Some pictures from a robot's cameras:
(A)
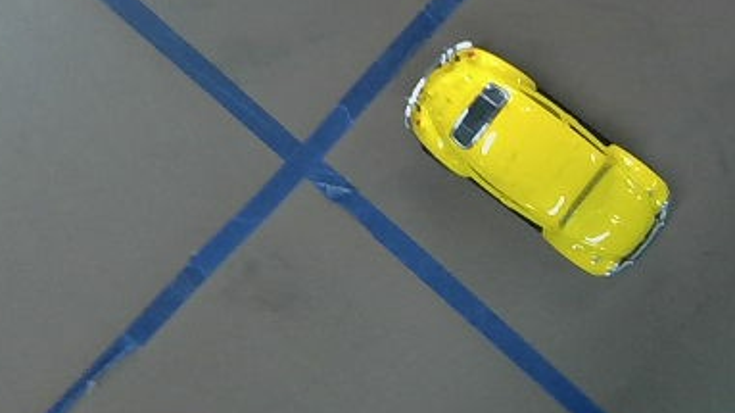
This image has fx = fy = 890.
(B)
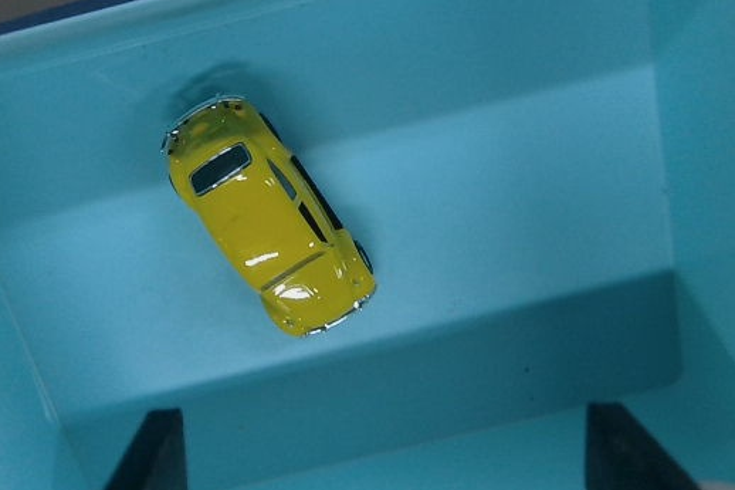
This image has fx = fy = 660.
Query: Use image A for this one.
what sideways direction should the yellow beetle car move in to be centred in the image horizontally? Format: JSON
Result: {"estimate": "left"}
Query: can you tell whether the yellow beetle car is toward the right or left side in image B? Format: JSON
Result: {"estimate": "left"}
